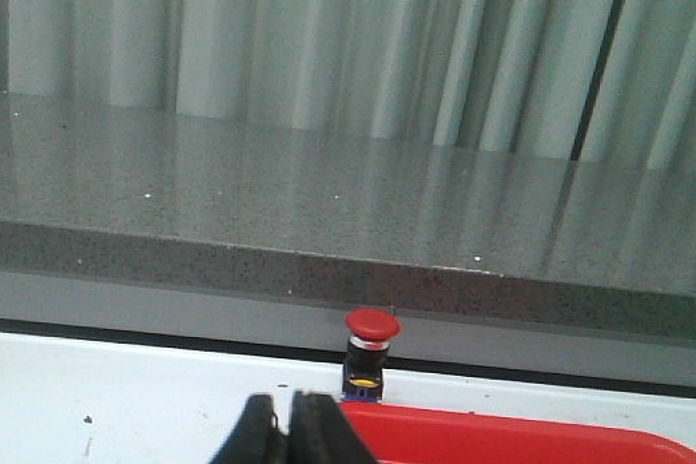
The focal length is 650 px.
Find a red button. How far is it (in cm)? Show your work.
Position in the image: (370, 324)
Opposite edges: (346, 324), (398, 324)
Size in the image = 398 - 346 = 52 px
Actual size ~ 3.7 cm
Depth = focal length * actual size / size in the image = 650 * 3.7 / 52 = 46.2 cm
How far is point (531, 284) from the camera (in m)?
0.532
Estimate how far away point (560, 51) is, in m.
1.062
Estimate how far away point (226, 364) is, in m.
0.538
